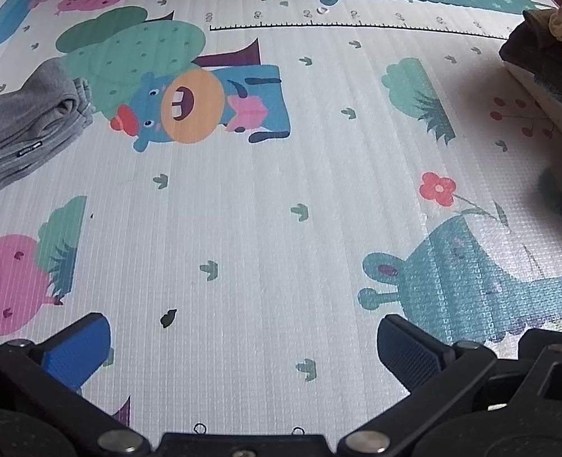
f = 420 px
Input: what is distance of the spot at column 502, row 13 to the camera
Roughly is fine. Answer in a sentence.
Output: The z-distance from the camera to the spot at column 502, row 13 is 852 mm.
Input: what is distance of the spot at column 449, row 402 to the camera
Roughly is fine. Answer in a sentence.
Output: The z-distance from the camera to the spot at column 449, row 402 is 73 mm.
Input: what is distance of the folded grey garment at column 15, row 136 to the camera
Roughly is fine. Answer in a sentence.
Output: The z-distance from the camera to the folded grey garment at column 15, row 136 is 508 mm.
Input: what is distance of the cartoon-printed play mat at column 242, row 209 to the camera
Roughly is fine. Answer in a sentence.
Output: The z-distance from the camera to the cartoon-printed play mat at column 242, row 209 is 528 mm.
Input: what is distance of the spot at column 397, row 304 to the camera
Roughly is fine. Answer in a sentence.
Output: The z-distance from the camera to the spot at column 397, row 304 is 469 mm.
